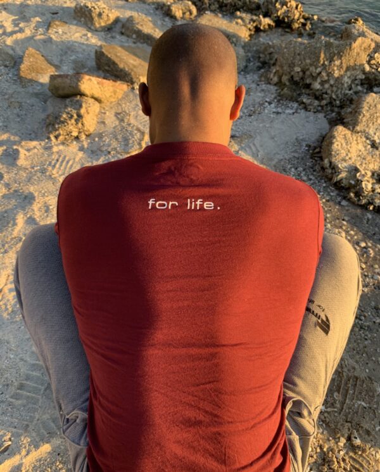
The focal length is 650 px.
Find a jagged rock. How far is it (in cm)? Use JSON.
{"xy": [323, 68], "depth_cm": 297.0}
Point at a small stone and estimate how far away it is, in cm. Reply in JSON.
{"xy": [86, 86], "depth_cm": 283.1}
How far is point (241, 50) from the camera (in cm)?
349.4
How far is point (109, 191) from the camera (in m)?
1.20
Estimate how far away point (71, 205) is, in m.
1.24
